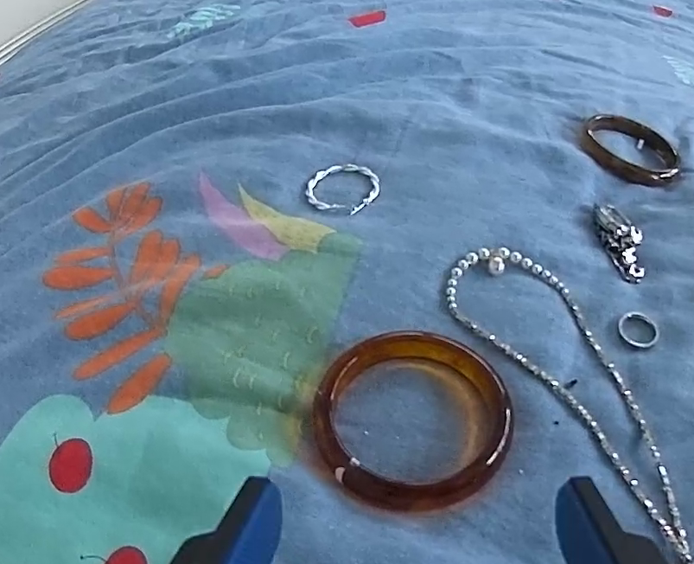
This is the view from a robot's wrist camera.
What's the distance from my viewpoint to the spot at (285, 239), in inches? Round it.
Roughly 10 in from the viewpoint.
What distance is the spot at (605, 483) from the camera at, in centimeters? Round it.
It's 17 cm away.
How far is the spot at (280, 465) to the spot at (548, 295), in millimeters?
~145 mm
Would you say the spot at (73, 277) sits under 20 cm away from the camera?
no
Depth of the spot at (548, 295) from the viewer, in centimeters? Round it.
About 24 cm from the camera.
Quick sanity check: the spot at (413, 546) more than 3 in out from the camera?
yes
